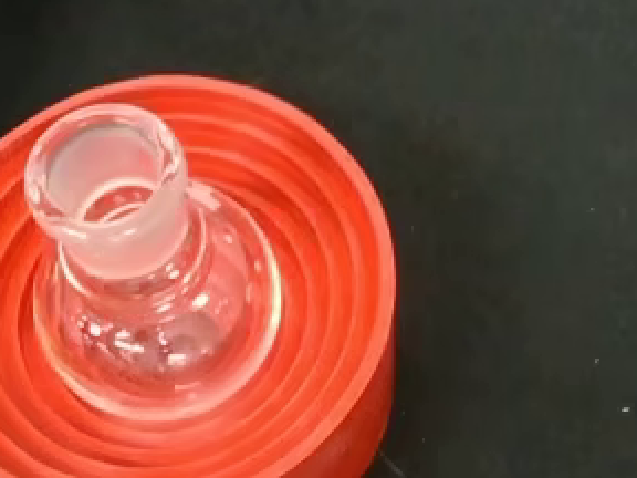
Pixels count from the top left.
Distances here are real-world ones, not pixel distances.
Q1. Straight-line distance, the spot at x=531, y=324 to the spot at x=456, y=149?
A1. 4.8 cm

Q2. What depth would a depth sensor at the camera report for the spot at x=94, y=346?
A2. 26.4 cm

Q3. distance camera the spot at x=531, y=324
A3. 30.9 cm

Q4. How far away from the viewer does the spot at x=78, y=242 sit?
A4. 22.4 cm

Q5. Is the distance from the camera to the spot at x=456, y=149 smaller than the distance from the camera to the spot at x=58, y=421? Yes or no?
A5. no

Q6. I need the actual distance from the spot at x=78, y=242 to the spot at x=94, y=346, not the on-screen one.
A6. 4.5 cm

